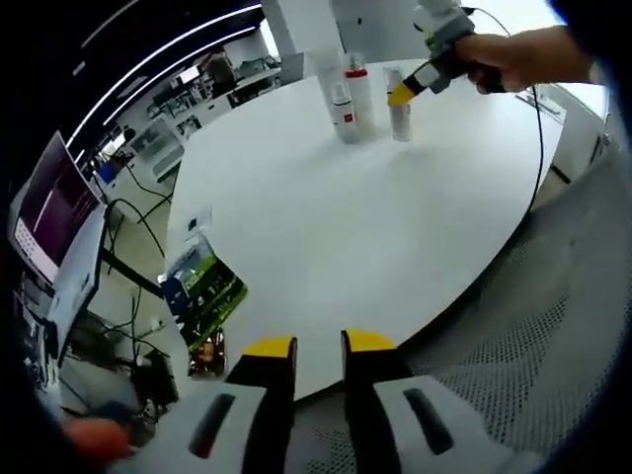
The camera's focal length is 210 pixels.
The spot at x=300, y=415 vs the spot at x=307, y=199, which is nearer the lens?
=> spot at x=300, y=415
Give me the depth of the spot at x=494, y=198. In centimetres, please. Digits only.
=> 21.6
What is the true 3D distance from the spot at x=472, y=164 to the spot at x=300, y=415? In centimetres, please. Digits only.
=> 41.4
